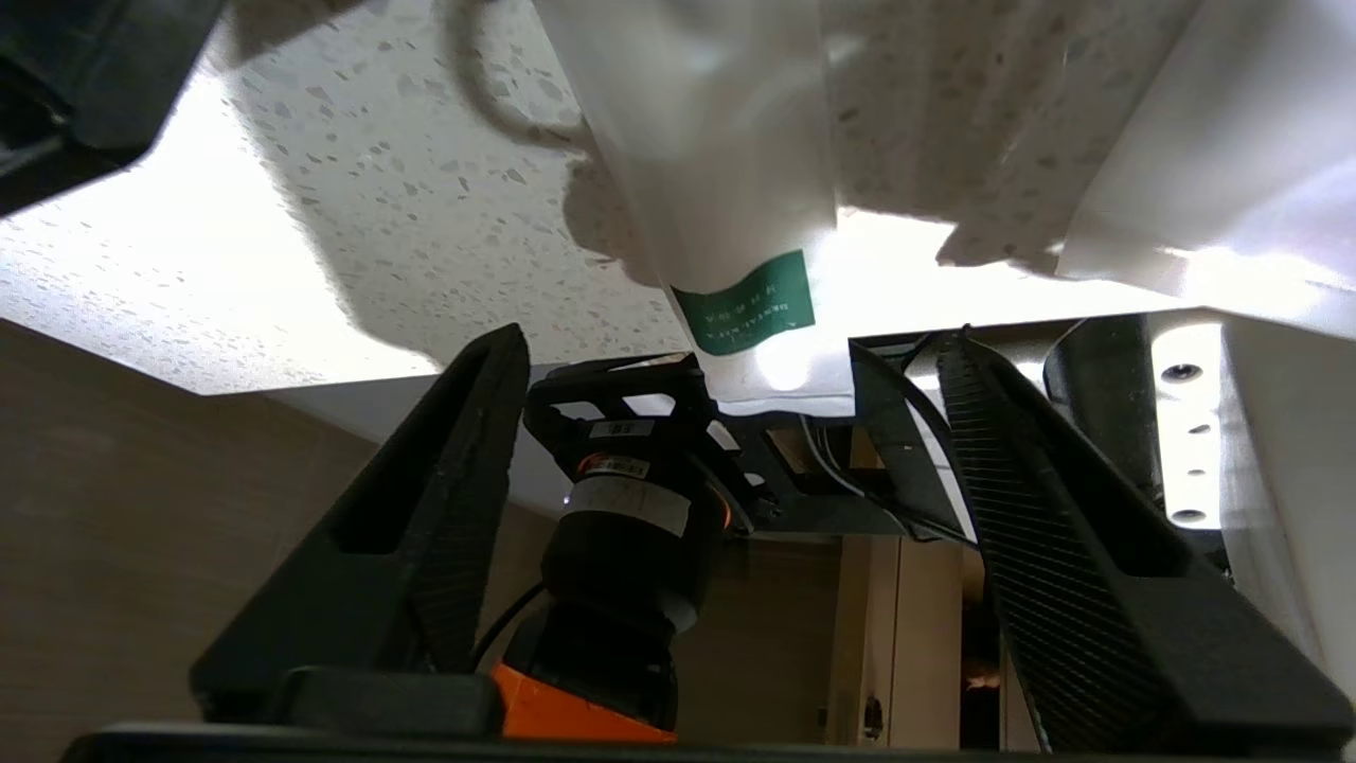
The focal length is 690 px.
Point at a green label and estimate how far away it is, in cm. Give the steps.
Position in the image: (760, 308)
Opposite edges: (689, 325), (808, 287)
Apparent size = √((808 - 689)² + (325 - 287)²) = 125 px
Actual size ≈ 2.6 cm
Distance from the camera = focal length · actual size / apparent size = 690 · 2.6 / 125 = 14.4 cm
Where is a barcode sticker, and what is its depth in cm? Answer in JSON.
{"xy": [638, 427], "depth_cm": 35.5}
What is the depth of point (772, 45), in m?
0.096
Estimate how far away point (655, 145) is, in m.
0.113
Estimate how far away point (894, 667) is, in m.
1.019
